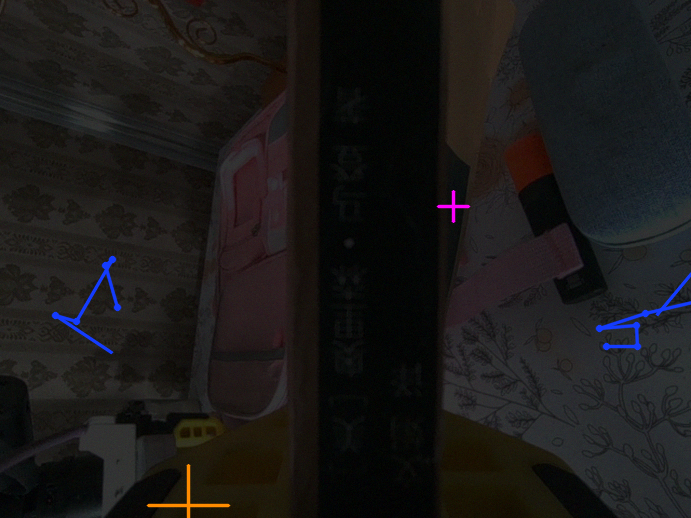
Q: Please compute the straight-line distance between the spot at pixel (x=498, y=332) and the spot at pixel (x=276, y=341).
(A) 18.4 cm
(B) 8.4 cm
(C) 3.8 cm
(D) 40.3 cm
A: (A)
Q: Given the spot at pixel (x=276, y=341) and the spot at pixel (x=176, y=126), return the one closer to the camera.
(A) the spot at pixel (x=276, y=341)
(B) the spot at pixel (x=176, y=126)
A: (A)
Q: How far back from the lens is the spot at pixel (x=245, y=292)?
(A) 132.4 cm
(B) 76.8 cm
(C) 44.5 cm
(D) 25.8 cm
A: (C)
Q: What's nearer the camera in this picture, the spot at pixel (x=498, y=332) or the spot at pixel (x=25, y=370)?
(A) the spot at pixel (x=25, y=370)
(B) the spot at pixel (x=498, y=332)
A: (B)
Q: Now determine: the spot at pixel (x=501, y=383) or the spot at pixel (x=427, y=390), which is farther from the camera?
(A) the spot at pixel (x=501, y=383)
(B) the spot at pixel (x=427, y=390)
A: (A)
